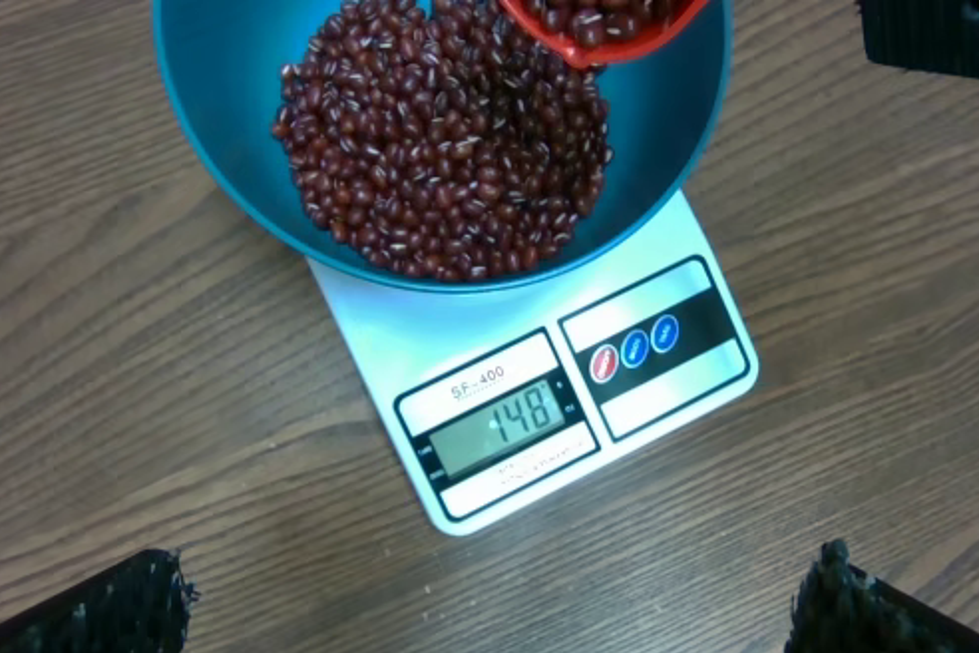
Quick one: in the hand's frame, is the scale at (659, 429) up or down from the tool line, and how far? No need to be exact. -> Down by 7 centimeters.
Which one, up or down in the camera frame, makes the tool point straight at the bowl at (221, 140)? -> Up.
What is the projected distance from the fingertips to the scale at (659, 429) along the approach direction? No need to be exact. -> 16 centimeters.
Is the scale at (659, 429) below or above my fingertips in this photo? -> Above.
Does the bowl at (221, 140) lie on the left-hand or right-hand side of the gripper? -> Left.
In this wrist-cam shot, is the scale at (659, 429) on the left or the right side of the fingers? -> Right.
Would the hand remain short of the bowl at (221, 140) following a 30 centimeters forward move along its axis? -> Nope.
